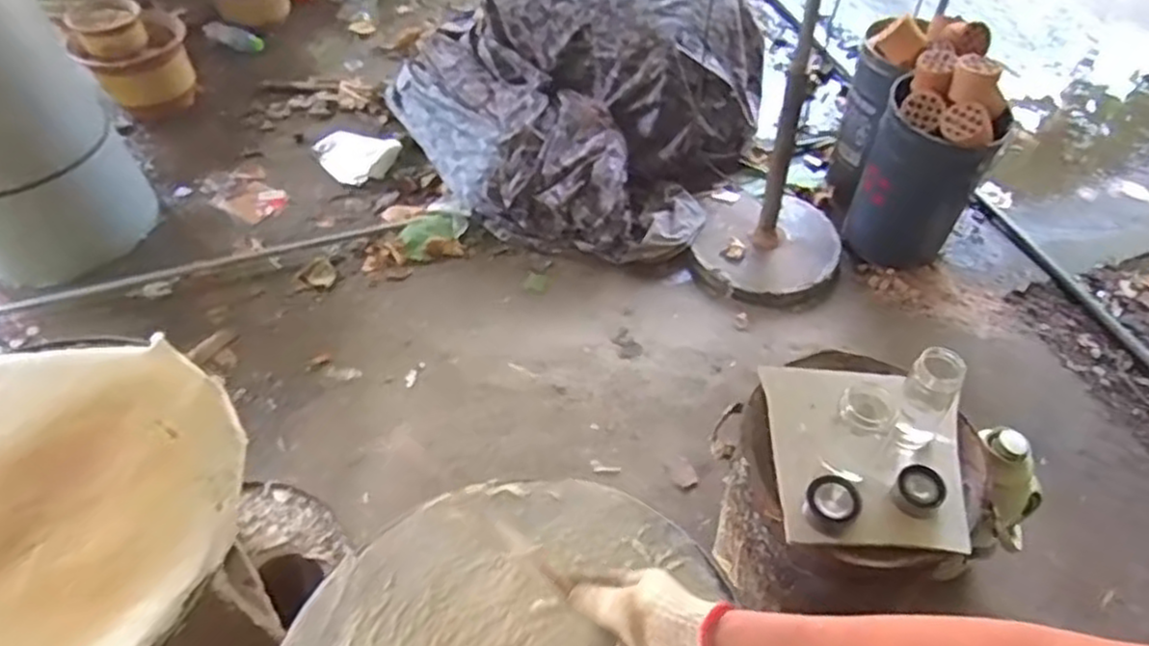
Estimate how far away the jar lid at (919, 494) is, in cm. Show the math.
Opposite edges: (892, 490), (947, 490)
True size ~ 7.9 cm
Size in pixels = 947 - 892 = 55 px
Focal length ~ 740 px
Depth = focal length * true size / size in pixels = 740 * 7.9 / 55 = 106.3 cm
